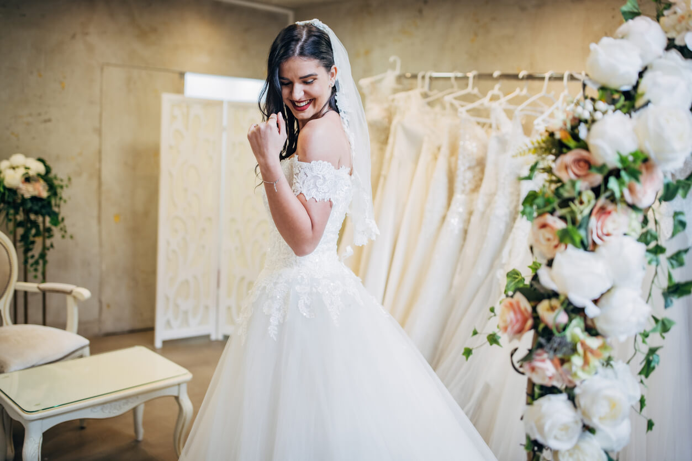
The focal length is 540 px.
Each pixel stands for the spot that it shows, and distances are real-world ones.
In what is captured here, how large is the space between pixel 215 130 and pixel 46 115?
1.23 metres

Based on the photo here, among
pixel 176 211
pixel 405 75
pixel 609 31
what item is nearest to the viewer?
pixel 609 31

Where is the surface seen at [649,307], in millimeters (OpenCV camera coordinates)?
(571, 145, 1021)

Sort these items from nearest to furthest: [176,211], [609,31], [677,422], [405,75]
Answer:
[677,422], [609,31], [405,75], [176,211]

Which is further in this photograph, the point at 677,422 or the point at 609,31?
the point at 609,31

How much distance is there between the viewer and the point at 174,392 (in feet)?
7.78

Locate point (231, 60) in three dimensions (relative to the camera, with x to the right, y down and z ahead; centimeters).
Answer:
(-100, -148, 470)

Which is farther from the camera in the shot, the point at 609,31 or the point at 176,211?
the point at 176,211

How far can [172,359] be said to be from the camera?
12.8 feet

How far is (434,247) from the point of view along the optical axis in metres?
2.98

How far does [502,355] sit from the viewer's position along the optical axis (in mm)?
2396

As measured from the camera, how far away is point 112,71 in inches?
167

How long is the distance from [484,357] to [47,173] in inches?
122

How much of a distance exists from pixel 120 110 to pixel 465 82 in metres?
2.69

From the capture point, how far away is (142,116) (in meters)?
4.41

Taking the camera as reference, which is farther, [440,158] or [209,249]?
[209,249]

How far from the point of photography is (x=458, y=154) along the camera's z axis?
302cm

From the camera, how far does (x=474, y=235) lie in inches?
111

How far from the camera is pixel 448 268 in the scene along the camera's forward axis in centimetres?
290

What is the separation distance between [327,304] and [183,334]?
3038 millimetres

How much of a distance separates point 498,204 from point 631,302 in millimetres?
1723

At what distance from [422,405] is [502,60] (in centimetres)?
248

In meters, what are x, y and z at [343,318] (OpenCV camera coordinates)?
(-0.01, 0.26, 1.60)
